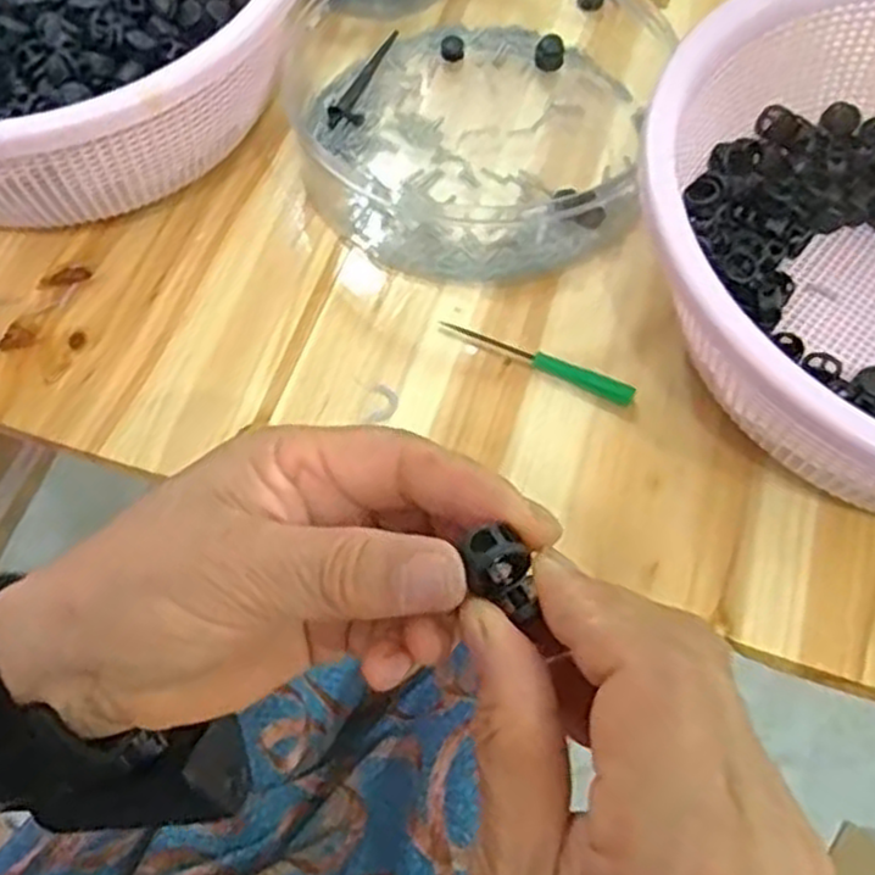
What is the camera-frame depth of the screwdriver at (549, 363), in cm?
41.9
